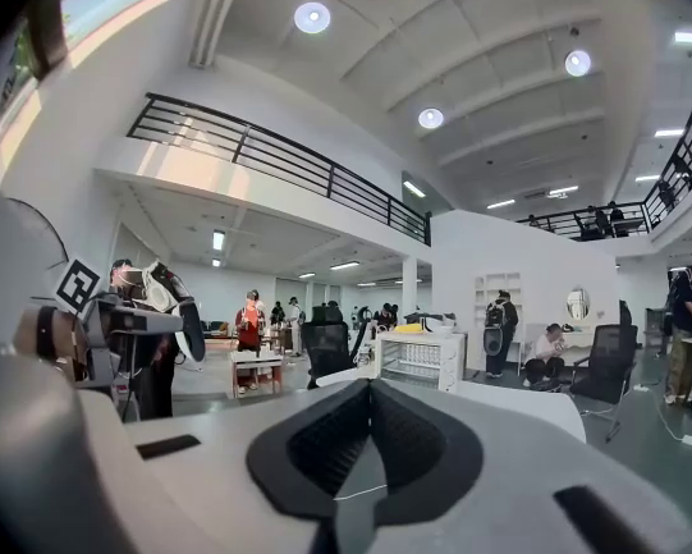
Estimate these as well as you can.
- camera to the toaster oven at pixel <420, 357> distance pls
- approximately 3.5 feet
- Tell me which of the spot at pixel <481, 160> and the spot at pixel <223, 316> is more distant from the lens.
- the spot at pixel <223, 316>
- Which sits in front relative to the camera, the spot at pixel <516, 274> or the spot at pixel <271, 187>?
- the spot at pixel <271, 187>
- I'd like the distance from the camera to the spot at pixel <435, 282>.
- approximately 14.7 feet
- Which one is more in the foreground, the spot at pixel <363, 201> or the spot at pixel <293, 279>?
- the spot at pixel <363, 201>
